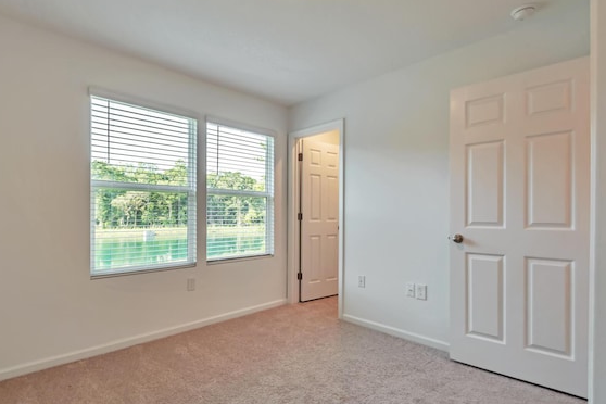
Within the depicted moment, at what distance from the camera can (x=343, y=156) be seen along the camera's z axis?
355 cm

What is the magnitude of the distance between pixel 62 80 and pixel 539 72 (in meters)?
3.29

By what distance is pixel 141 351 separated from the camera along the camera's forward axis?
8.85ft

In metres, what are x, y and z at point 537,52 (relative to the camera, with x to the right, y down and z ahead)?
(1.60, -1.02, 2.35)

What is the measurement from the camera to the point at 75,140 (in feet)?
8.29

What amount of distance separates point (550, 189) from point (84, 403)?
3084 mm

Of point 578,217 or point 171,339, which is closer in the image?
point 578,217

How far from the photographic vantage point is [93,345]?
260 centimetres

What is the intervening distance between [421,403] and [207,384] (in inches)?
51.4

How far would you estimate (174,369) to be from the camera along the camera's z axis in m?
2.37

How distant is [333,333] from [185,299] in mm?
1417

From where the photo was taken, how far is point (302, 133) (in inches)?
156

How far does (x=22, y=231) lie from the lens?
2296mm

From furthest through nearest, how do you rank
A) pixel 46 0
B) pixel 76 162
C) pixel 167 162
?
pixel 167 162, pixel 76 162, pixel 46 0

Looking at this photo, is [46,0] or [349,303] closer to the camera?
[46,0]

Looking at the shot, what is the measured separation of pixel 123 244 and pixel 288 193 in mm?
1891

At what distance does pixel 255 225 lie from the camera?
3.85m

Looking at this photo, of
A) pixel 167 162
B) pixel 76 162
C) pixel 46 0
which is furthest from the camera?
pixel 167 162

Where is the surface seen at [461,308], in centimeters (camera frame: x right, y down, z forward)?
(116, 78, 252)

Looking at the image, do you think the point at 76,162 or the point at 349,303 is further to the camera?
the point at 349,303

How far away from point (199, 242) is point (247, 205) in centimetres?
71

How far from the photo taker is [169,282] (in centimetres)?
307

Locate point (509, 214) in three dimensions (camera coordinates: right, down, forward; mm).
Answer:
(1391, 84, 2318)
